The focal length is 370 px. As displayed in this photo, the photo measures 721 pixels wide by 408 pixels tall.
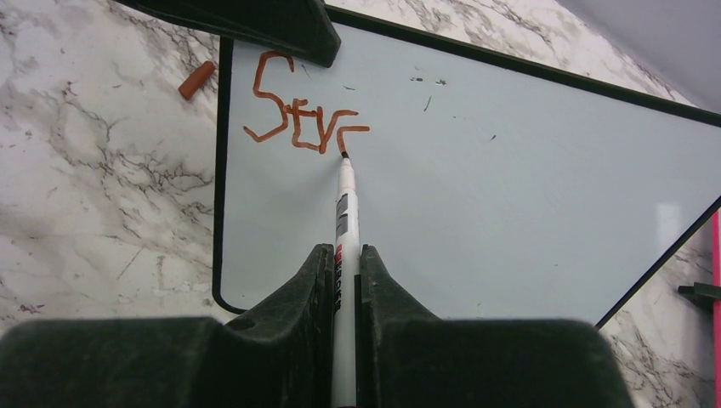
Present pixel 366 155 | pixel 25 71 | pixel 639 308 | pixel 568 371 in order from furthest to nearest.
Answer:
pixel 639 308 → pixel 25 71 → pixel 366 155 → pixel 568 371

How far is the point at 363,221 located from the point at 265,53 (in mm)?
106

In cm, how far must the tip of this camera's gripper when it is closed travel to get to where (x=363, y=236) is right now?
8.0

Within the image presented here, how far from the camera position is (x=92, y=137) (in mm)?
301

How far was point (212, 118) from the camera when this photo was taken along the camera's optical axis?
331 mm

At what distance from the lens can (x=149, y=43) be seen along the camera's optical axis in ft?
1.109

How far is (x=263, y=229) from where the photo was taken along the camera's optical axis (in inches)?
8.90

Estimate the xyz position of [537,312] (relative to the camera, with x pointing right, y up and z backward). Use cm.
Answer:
(13.2, -7.9, -27.5)

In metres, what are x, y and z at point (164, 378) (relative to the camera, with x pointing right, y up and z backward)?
(-0.017, -0.014, -0.030)

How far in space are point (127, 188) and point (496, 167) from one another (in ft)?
0.920

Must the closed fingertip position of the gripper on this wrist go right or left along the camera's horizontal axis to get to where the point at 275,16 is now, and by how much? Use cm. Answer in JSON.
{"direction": "left", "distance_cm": 3.0}

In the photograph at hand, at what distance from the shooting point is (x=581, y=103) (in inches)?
7.21

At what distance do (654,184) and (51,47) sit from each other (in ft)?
1.539

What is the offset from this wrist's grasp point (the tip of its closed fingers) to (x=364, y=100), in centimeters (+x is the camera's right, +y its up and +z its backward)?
(0.6, 7.1, -3.1)

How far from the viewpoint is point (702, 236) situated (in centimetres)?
42.5

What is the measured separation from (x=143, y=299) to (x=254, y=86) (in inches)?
7.77

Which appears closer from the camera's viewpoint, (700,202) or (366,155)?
(366,155)

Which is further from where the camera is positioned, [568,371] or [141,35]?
[141,35]

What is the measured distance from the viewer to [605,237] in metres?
0.235

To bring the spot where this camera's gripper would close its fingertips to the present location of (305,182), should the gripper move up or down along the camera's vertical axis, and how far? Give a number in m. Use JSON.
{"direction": "up", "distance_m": 0.033}

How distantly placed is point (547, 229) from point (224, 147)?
0.198m

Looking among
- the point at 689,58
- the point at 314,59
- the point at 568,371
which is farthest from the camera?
the point at 689,58

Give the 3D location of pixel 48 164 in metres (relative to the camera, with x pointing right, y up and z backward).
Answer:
(-0.248, 0.033, -0.287)

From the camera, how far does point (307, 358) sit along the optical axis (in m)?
0.074

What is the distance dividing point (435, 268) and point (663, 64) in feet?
1.632

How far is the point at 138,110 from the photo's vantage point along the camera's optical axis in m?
0.317

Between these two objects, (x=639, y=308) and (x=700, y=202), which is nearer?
(x=700, y=202)
